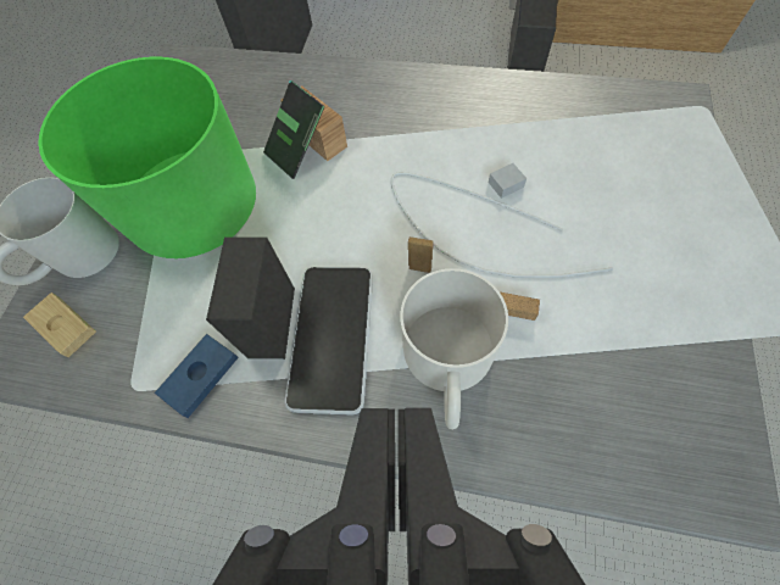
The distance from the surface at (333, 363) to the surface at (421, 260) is 12.8 centimetres.
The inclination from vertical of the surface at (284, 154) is 44°.
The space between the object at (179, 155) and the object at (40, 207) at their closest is 0.5 centimetres.
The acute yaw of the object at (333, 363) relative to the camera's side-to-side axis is 87°.
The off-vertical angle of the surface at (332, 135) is 0°.
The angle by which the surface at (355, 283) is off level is 0°.
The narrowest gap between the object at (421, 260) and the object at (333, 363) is 3.7 centimetres.
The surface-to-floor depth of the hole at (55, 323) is 0.6 centimetres.
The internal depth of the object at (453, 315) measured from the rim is 7.3 centimetres.
